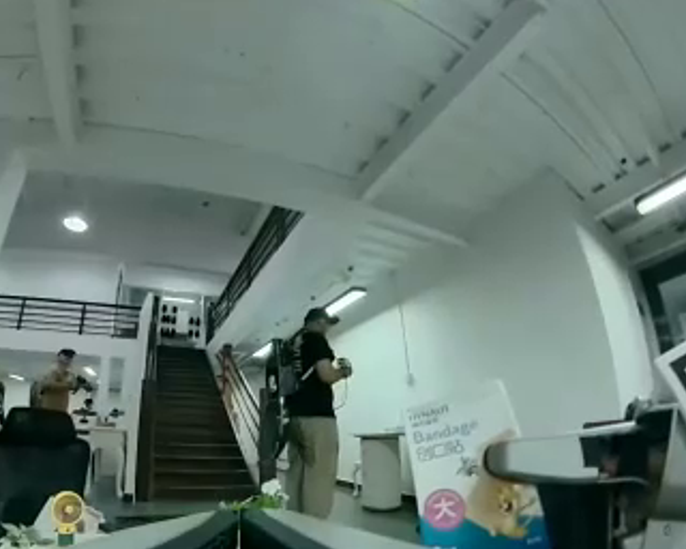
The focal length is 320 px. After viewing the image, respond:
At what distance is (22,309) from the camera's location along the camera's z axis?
189.43 inches

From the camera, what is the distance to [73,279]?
589.8 centimetres

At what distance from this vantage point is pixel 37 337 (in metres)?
4.73

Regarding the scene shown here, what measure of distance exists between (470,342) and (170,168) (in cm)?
279.4

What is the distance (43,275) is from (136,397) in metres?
5.61

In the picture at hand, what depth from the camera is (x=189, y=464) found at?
116.54 inches

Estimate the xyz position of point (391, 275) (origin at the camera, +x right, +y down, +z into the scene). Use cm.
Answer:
(57.5, 0.7, 403.3)

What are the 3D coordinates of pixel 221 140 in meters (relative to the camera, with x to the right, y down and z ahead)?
(-0.761, -0.937, 2.087)

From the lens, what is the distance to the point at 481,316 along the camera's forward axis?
296.5 cm

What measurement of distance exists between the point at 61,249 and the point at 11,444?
296.87 inches

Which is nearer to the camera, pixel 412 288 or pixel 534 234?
pixel 534 234

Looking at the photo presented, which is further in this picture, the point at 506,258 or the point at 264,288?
the point at 264,288

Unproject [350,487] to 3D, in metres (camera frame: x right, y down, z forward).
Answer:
(0.239, 2.714, 3.696)

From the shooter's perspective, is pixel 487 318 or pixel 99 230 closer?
pixel 487 318

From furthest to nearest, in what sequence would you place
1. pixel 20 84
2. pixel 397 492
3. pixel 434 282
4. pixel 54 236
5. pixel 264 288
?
pixel 54 236 > pixel 264 288 > pixel 434 282 > pixel 397 492 > pixel 20 84

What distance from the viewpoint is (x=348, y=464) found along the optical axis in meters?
3.79

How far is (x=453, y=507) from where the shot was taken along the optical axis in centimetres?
20.3

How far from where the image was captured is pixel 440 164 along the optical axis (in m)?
2.60

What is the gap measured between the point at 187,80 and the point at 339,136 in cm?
102.9

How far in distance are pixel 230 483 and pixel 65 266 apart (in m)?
6.57

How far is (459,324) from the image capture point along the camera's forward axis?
3124 mm

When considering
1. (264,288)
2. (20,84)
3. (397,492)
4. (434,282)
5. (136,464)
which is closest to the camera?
(20,84)

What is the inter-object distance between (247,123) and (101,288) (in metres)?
6.70
